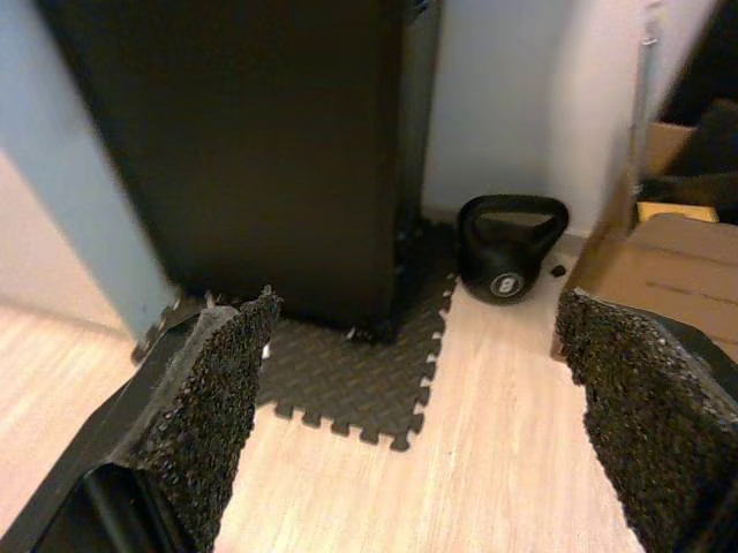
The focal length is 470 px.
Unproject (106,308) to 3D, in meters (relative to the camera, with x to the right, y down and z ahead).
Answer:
(-0.475, 0.068, 0.840)

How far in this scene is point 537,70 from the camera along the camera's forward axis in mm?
830

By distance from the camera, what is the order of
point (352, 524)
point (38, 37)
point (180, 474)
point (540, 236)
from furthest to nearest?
1. point (540, 236)
2. point (352, 524)
3. point (38, 37)
4. point (180, 474)

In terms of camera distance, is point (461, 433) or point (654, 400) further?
point (461, 433)

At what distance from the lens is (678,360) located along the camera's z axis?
0.232ft

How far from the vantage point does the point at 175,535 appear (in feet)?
0.21

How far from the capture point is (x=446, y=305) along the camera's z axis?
959mm

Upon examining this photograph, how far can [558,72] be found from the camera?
2.698 ft

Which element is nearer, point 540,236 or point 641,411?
point 641,411

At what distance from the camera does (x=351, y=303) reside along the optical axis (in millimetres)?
876

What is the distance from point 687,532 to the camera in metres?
0.07

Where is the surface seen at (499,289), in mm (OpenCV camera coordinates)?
(262, 39, 944)

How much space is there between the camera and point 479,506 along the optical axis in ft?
2.45

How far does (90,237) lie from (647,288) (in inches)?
34.66

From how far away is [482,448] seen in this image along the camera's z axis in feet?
2.63

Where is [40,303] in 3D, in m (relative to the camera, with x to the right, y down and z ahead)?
(-0.657, 0.066, 0.930)

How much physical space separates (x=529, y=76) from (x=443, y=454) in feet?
2.25

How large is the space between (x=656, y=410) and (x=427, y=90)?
0.80 metres

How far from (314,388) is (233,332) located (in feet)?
2.67

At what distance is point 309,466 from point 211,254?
416 millimetres

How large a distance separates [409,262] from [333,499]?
0.49 meters

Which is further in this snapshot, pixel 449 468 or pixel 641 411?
pixel 449 468

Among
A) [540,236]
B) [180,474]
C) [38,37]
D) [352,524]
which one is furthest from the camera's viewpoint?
[540,236]
